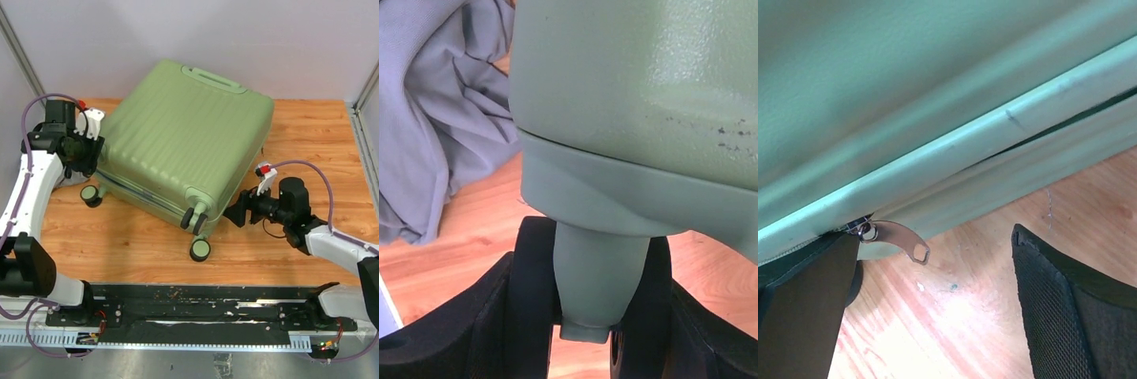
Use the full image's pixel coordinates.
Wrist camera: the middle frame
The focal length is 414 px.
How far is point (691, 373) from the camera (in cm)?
8.7
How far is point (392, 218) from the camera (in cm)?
32.2
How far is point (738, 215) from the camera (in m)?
0.08
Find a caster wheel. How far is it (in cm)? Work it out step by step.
Pixel: (532, 297)
Opposite edges: (507, 299), (558, 303)
Span in the image = √((558 - 507)² + (303 - 299)²) = 51 px
Actual span ≈ 1.4 cm
Depth = focal length × actual span / span in the image = 414 × 1.4 / 51 = 11.4 cm
